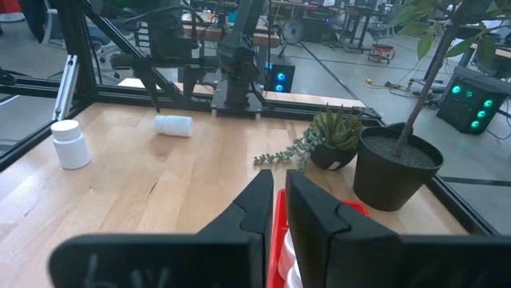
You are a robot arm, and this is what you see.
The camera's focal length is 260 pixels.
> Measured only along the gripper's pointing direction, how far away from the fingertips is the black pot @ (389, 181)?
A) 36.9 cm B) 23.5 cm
B
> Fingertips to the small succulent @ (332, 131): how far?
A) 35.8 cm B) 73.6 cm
A
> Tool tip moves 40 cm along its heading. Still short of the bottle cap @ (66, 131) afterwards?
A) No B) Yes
A
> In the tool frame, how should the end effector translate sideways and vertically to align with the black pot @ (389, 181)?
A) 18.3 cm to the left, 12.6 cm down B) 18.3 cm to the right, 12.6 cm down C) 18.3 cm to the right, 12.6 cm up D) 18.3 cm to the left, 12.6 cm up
B
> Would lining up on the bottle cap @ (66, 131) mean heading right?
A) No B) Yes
A
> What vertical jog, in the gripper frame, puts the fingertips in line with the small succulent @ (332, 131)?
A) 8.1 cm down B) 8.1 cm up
A
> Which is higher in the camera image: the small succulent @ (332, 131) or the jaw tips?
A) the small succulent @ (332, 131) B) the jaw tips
A
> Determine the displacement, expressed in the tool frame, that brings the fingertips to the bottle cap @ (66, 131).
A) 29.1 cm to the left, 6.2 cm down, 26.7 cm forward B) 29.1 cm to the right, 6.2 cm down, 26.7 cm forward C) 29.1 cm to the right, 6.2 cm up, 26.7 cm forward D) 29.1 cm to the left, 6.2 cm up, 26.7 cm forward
A
